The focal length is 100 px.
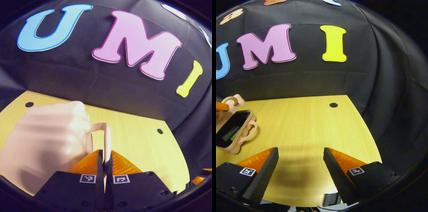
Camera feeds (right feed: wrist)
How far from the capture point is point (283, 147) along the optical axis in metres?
0.339

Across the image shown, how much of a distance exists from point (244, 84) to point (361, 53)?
0.895 metres

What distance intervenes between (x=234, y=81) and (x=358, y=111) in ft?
3.630

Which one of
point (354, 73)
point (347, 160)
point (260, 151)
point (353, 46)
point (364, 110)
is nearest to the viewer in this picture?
point (347, 160)

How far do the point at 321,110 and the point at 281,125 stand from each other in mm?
261

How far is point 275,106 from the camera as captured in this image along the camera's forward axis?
62.1 centimetres

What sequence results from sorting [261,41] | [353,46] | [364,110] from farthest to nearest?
[364,110]
[353,46]
[261,41]

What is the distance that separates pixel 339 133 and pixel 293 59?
1.729ft

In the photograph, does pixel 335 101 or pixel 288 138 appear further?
pixel 335 101

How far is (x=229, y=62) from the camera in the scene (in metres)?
0.336

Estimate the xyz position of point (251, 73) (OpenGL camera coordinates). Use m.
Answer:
(-0.454, 0.261, -0.469)

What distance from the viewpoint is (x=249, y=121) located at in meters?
0.387

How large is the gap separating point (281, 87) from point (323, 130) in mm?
442

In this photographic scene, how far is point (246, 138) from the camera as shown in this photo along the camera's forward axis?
0.962ft

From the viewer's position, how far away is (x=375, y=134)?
0.703 m

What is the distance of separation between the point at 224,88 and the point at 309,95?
0.742m

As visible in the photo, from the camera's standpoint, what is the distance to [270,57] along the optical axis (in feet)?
1.428

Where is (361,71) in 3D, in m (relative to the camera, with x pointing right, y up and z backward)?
(0.307, 0.286, -0.626)

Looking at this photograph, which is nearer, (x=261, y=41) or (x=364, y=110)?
(x=261, y=41)

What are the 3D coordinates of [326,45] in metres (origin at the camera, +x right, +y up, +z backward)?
(0.057, 0.413, -0.464)

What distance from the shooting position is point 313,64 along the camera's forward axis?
0.540 meters

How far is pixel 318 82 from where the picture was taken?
0.641m

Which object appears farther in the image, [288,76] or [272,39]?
[288,76]
